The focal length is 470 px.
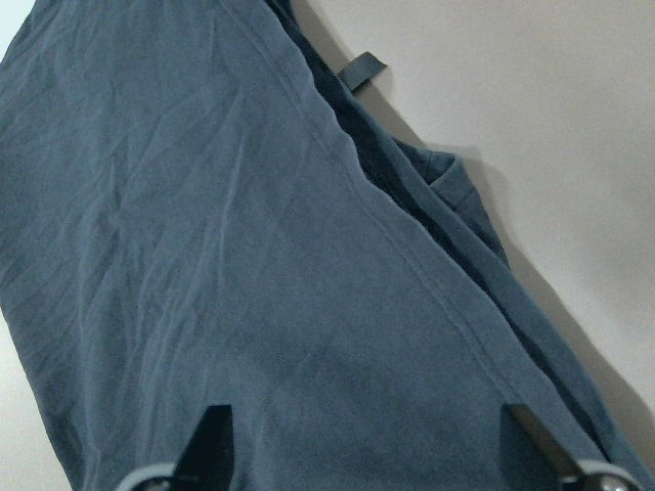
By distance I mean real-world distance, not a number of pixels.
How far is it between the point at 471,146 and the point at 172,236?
201 millimetres

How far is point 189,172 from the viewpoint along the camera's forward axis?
31.3 centimetres

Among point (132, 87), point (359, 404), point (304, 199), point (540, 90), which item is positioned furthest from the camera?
point (132, 87)

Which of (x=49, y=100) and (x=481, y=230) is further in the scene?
(x=49, y=100)

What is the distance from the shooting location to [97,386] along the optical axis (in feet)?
1.153

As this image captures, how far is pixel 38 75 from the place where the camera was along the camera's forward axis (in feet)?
1.401

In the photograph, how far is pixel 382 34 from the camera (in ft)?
0.833

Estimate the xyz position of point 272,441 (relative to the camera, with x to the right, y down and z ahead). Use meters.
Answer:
(-0.031, 0.110, 0.264)

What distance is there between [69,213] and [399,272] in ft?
0.963

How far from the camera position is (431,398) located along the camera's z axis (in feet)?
0.714

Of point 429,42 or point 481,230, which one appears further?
point 429,42

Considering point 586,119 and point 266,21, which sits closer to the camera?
point 586,119

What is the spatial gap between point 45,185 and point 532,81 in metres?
0.393

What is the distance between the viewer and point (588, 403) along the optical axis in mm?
186

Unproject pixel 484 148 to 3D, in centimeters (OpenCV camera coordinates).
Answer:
(7.2, -4.4, 21.8)

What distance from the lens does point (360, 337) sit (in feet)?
0.784

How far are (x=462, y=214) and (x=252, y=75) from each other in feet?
0.520

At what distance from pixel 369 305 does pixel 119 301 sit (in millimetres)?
201

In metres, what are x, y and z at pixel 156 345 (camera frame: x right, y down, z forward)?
(-0.117, 0.069, 0.320)

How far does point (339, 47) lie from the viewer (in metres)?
0.268

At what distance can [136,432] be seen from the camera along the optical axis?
0.326m

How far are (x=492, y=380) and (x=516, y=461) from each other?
8.0 centimetres

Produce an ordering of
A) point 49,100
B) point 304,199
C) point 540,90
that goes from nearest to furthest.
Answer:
point 540,90
point 304,199
point 49,100
